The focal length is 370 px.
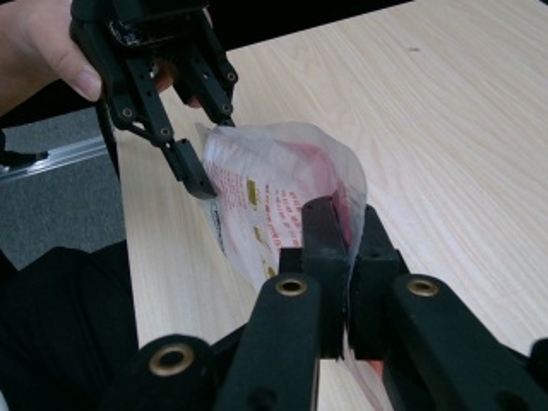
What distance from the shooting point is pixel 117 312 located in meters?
0.386

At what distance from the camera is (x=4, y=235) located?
1.179 m

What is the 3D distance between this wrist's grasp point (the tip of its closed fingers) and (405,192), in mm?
246

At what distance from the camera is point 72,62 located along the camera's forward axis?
218mm

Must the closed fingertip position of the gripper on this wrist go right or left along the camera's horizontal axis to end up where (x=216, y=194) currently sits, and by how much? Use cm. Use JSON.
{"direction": "left", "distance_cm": 5.2}

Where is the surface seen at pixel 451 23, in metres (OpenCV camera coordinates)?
(0.239, -0.246, 0.481)

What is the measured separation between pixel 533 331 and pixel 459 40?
0.370 meters

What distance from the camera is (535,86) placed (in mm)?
392

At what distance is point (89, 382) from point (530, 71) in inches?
22.34

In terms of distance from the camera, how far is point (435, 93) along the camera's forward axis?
1.327 ft

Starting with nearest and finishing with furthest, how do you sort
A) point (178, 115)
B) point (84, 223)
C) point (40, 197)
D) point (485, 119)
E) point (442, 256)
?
point (442, 256) → point (485, 119) → point (178, 115) → point (84, 223) → point (40, 197)

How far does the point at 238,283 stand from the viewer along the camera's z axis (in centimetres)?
30.4

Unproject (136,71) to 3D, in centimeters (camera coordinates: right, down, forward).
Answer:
(-7.8, -7.7, 21.8)

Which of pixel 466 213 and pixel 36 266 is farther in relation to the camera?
pixel 36 266

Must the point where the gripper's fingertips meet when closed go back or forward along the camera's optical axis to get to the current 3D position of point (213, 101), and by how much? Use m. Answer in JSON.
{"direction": "forward", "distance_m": 0.133}

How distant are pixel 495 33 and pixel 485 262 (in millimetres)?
340

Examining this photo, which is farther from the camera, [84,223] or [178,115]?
[84,223]

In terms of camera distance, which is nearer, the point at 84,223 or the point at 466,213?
the point at 466,213

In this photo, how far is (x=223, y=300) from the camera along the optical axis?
0.976ft

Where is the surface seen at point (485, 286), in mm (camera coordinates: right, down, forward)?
(163, 63, 274)

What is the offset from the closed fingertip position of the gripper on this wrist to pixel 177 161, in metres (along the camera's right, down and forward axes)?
(-0.075, -0.035, 0.117)

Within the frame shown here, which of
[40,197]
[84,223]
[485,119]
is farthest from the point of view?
[40,197]

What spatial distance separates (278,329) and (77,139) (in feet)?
4.895

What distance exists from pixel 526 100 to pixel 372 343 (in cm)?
41.8

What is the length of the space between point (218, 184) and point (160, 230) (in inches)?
5.76

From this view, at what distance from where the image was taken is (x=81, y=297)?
397 millimetres

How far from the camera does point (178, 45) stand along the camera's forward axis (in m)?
0.235
